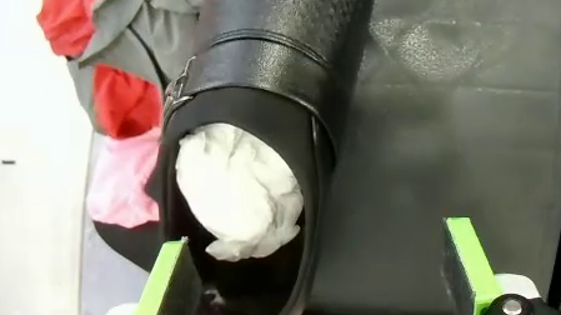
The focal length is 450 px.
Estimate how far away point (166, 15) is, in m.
0.507
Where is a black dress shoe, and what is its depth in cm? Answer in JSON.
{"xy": [271, 71], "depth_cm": 16.9}
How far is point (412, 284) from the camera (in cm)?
24.8
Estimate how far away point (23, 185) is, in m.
1.485
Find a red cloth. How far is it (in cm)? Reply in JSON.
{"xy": [126, 100], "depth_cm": 69.9}
